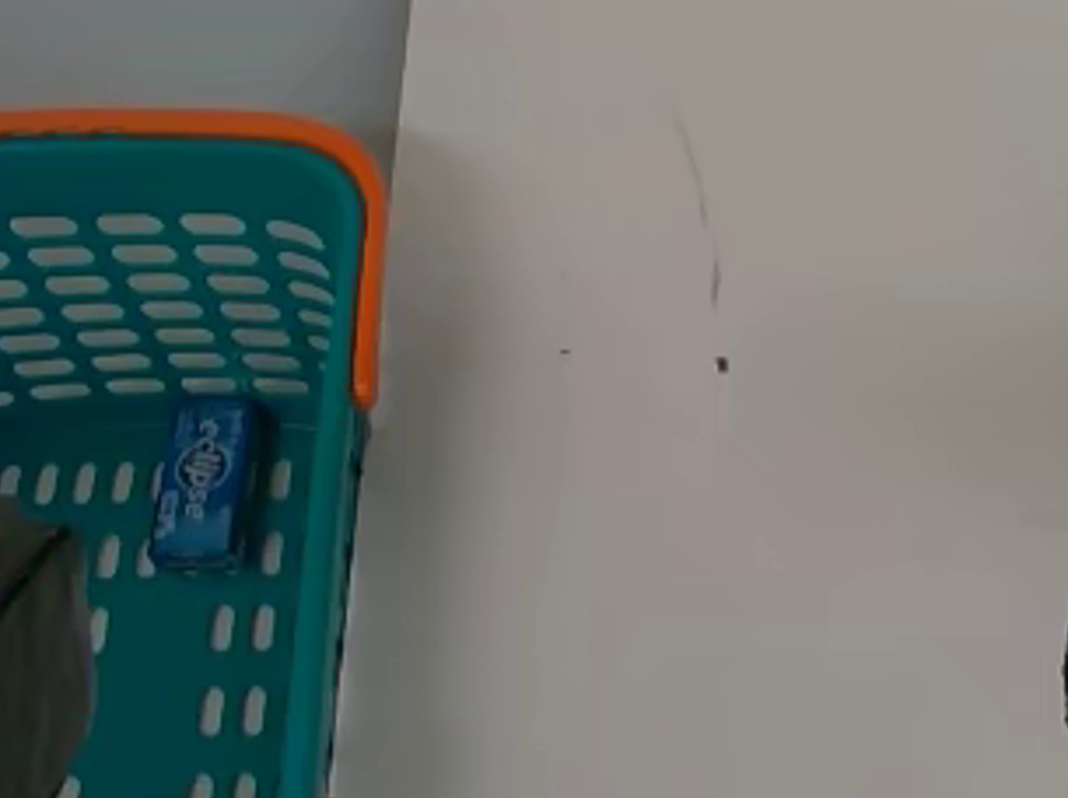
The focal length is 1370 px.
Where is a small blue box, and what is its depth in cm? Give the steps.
Position in the image: (218, 442)
Edge pixels: (191, 570), (223, 401)
Span in the image = sqrt((223 - 191)**2 + (570 - 401)**2) = 172 px
True span ~ 8.0 cm
Depth = focal length * true span / span in the image = 1370 * 8.0 / 172 = 63.7 cm
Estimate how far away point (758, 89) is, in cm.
55.9
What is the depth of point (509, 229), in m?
0.53
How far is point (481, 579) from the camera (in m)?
0.47
